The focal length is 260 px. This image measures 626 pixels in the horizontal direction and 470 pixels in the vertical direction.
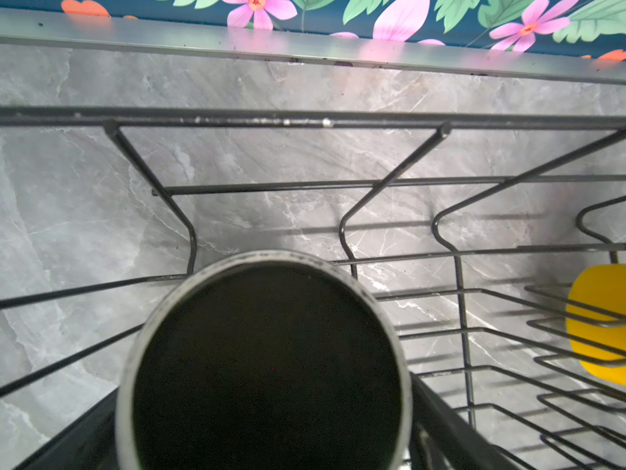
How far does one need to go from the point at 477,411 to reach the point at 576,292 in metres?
0.111

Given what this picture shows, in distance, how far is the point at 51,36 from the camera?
0.561 ft

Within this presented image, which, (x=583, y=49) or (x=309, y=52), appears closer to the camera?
(x=309, y=52)

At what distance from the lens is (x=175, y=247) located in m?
0.175

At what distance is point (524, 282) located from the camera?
250 mm

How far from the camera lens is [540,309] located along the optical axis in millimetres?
238

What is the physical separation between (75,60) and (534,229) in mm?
386

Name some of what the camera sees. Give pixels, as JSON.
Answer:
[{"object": "black mug", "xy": [263, 366]}]

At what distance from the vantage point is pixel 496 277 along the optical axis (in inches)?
9.58

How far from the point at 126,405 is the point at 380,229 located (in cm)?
19.2

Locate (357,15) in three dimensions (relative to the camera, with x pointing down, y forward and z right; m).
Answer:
(-0.170, 0.226, 0.035)

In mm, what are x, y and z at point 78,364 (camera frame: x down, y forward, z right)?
(80, 153, -155)

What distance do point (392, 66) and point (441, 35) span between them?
0.054 meters

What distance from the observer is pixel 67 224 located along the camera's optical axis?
0.514 ft

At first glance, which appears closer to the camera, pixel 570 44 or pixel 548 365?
pixel 548 365

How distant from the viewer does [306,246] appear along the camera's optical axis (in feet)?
0.659

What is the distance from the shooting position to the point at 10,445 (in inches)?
5.45

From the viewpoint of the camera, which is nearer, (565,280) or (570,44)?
(565,280)
